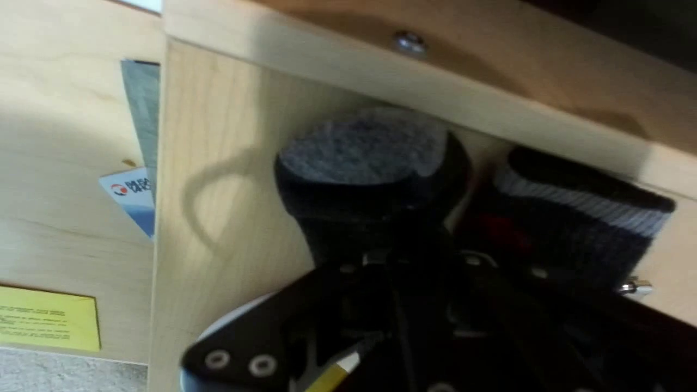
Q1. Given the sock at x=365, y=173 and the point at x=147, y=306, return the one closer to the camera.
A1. The nearer one is the sock at x=365, y=173.

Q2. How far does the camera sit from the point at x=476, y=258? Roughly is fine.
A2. I'd say 13 centimeters.

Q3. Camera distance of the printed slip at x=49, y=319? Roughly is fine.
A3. The printed slip at x=49, y=319 sits about 31 centimeters away.

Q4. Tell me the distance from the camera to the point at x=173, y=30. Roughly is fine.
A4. Looks like 13 centimeters.

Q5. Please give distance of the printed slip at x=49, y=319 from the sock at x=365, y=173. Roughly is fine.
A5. Approximately 31 centimeters.

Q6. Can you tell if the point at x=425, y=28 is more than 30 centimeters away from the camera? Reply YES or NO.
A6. NO

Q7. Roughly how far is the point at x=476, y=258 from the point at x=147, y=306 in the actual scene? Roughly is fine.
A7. Around 27 centimeters, point to point.

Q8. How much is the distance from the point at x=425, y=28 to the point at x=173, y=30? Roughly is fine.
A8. Roughly 10 centimeters in a straight line.

